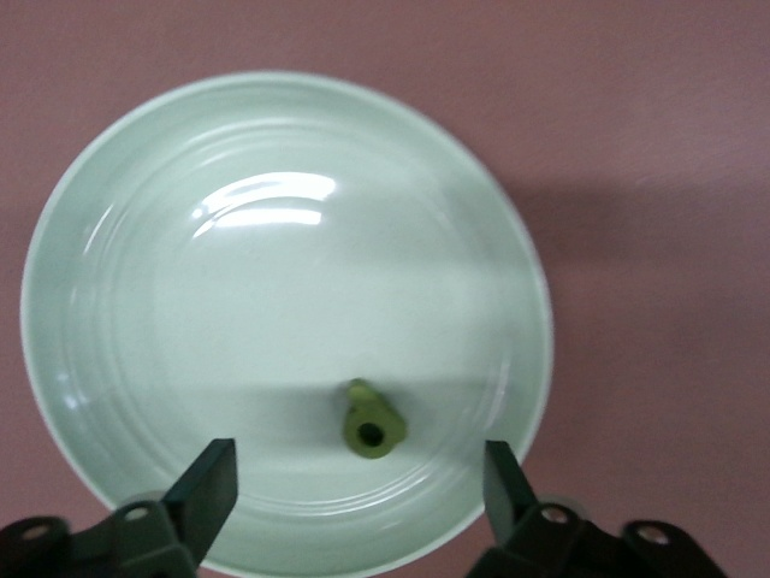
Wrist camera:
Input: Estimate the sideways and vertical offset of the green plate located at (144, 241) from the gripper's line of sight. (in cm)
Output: left: 8.9, then up: 8.1
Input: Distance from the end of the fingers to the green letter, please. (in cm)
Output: 3.6
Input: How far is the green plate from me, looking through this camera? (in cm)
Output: 18.8
